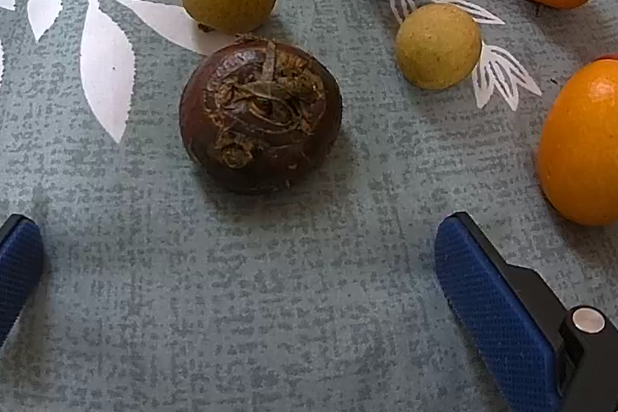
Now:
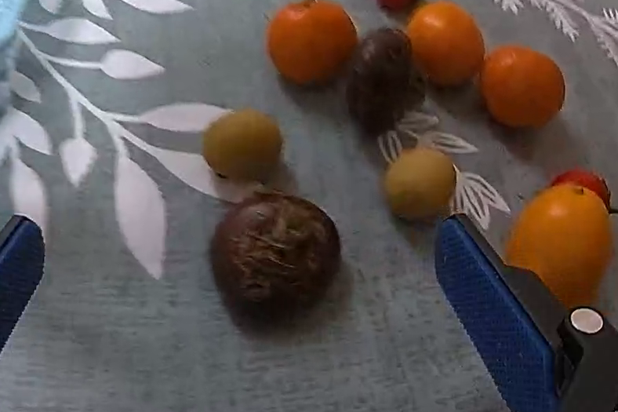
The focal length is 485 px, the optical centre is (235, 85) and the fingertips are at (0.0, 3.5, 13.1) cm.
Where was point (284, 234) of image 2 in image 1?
[271, 82]
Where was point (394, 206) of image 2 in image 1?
[407, 71]
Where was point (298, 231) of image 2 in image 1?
[288, 80]
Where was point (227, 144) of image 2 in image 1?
out of view
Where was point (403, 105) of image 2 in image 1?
out of view
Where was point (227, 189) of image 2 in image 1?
[210, 42]
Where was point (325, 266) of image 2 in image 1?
[322, 131]
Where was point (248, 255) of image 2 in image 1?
[225, 108]
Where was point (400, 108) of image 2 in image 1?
out of view
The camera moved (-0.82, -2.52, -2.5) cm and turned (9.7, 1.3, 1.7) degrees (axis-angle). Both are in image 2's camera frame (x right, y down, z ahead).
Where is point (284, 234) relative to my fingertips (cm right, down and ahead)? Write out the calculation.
In image 1: (271, 82)
Lens distortion: small
With the camera's turn undone = (271, 82) rotated by (-9.7, -1.3, -1.7) degrees = (261, 164)
Disparity in y = 164 - 234 = -70 px
Pixels from centre = 164 - 85 = 79 px
Depth = (focal length · move down - pixels from centre · move ahead) / disparity = (485 · (-2.52) - 79 · (-2.5)) / (-70) = (-1222.2 - (-197.5)) / (-70) = -1024.7 / (-70) = 14.6 cm
Right of the camera ≈ 1.5 cm
Down from the camera ≈ 4.7 cm
Offset = (right, down, depth) - fingertips = (1.5, 4.7, 14.6) - (0.0, 3.5, 13.1) = (1.5, 1.2, 1.5) cm
Between the fingers? maybe
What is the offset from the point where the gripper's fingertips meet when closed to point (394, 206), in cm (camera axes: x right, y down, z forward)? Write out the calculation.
In image 1: (407, 71)
Lens distortion: too large to triangulate
Estimated depth ≈ 15.7 cm
Right of the camera ≈ 5.5 cm
Down from the camera ≈ 4.2 cm
Offset = (right, down, depth) - fingertips = (5.5, 4.2, 15.7) - (0.0, 3.5, 13.1) = (5.5, 0.7, 2.6) cm
Between the fingers? no
